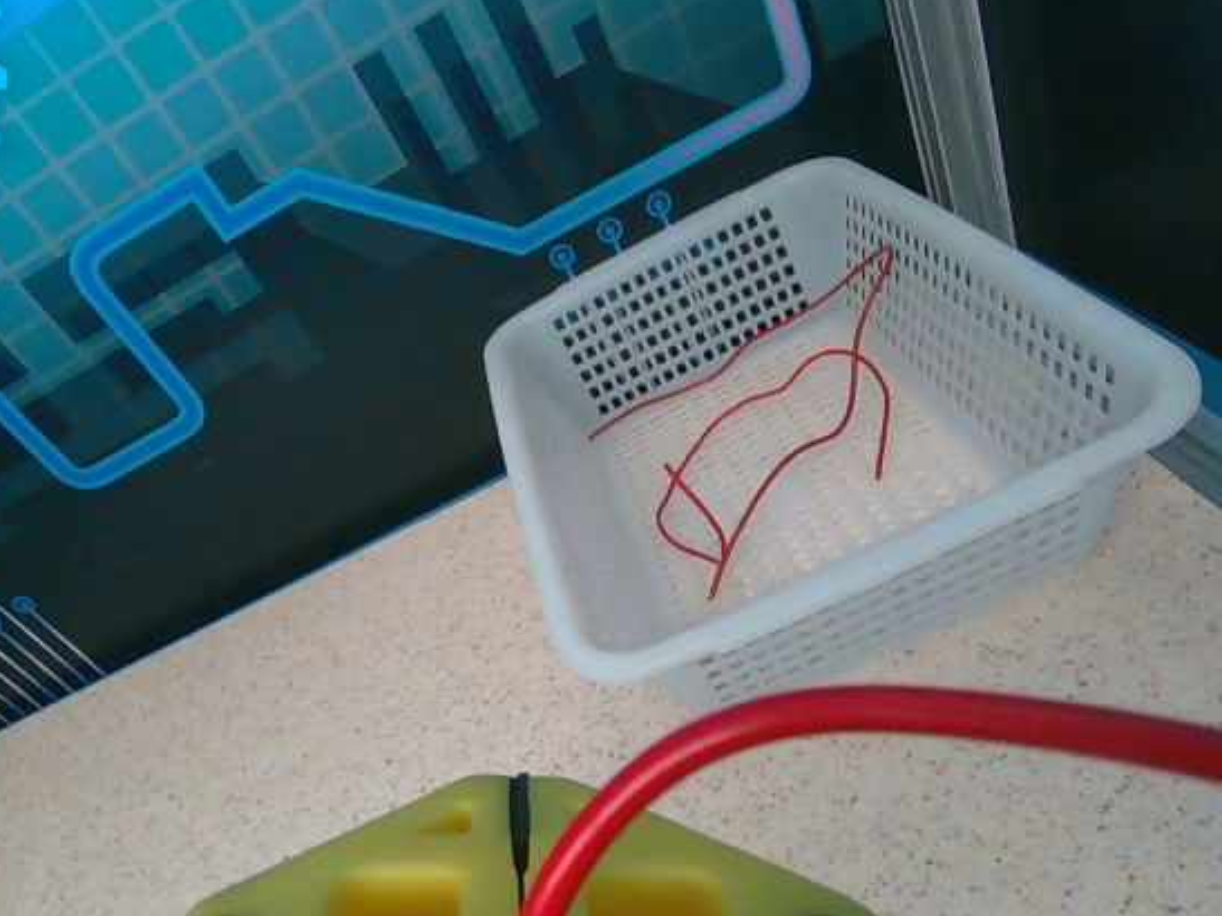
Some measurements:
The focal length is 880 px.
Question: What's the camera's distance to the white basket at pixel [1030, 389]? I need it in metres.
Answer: roughly 0.407 m

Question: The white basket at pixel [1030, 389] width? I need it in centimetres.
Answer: roughly 26.4 cm

